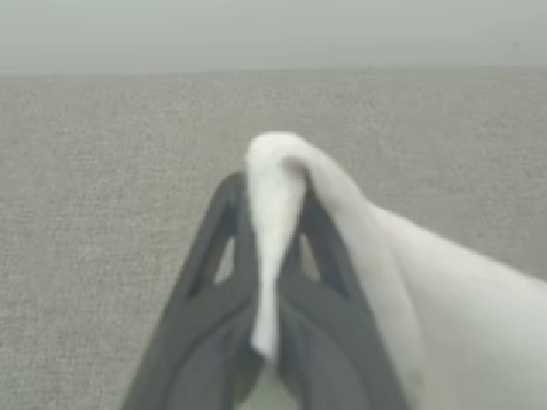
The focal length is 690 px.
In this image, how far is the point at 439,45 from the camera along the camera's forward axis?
0.635m

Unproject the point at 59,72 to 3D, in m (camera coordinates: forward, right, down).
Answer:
(0.630, -0.196, -0.122)

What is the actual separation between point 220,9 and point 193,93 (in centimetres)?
20.2

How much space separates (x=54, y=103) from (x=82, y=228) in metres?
0.134

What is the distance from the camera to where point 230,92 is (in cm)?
43.3

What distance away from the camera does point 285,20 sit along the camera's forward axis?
0.612 m

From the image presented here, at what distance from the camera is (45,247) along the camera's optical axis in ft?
1.010

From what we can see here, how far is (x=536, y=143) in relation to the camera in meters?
0.378

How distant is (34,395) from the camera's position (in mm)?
249

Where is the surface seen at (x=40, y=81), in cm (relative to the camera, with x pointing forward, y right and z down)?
(44.9, -15.3, -8.1)

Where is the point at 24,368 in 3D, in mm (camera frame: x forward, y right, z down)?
(258, -90, 59)

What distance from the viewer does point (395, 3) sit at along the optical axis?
60.8 cm

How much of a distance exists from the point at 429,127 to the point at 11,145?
0.233 meters

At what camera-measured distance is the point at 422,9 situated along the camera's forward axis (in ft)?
2.010

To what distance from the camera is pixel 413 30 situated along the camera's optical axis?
624 mm
